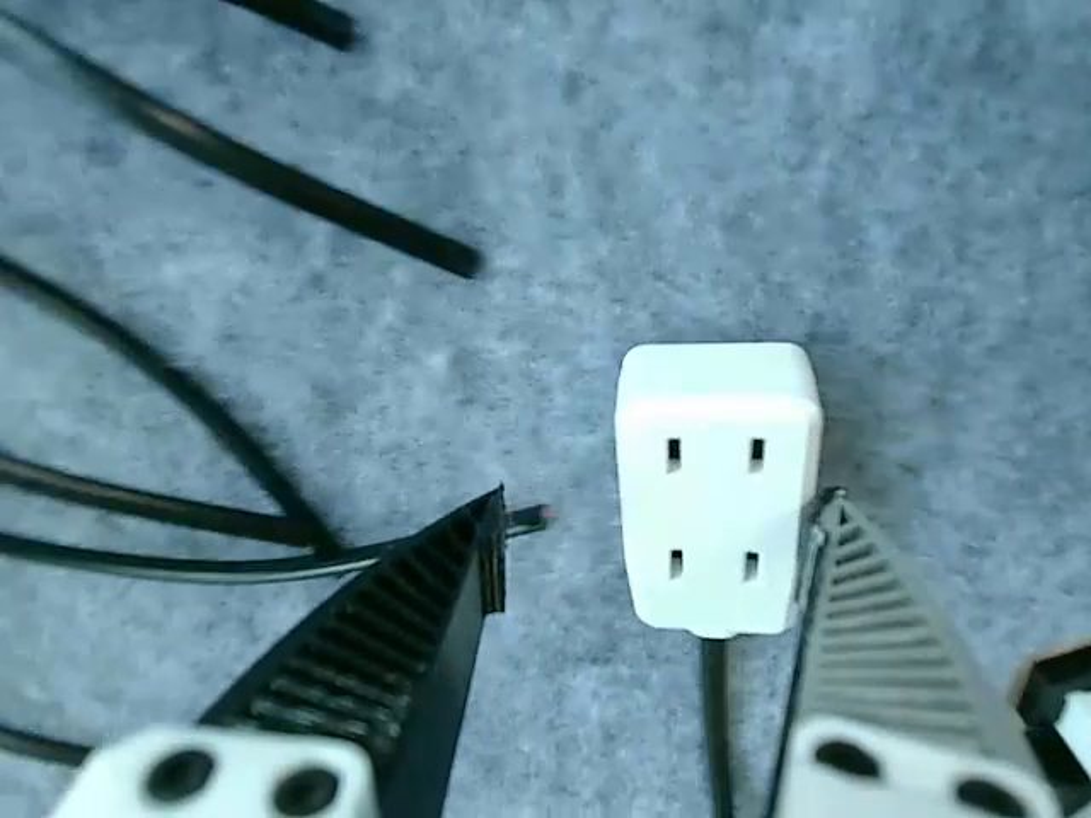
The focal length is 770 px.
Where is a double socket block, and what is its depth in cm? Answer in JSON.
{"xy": [716, 426], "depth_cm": 11.2}
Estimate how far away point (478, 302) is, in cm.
12.9
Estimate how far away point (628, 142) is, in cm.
11.6
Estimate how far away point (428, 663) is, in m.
0.093
